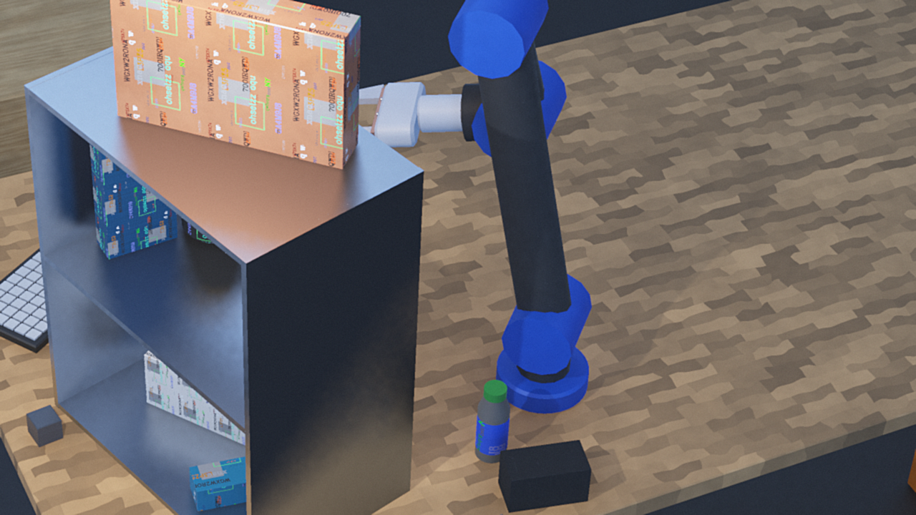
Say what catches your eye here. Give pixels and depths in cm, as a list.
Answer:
- cube (44,425): 296.9 cm
- bottle (492,422): 295.3 cm

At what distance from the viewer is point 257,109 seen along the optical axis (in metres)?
2.599

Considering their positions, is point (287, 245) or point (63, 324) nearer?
point (287, 245)

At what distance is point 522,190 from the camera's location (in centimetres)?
287.8

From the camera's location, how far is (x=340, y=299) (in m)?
2.634

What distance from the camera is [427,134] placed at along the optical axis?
3544 mm

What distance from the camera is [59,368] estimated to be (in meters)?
3.003

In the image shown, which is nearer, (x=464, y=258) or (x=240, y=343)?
(x=240, y=343)

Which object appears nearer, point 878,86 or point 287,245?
point 287,245

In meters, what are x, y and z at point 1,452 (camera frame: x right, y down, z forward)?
(-0.818, 0.349, 4.088)

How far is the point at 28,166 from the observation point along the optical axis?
465.3cm

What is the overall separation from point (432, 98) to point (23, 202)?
76.8 cm

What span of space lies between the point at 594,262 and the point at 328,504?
67.6cm

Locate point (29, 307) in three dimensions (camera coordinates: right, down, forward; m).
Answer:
(-0.595, 0.070, 3.170)

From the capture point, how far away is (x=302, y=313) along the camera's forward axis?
8.523ft

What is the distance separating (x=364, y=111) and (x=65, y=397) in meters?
0.780

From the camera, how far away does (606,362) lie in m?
3.162

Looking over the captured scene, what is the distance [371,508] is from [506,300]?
46.3 cm
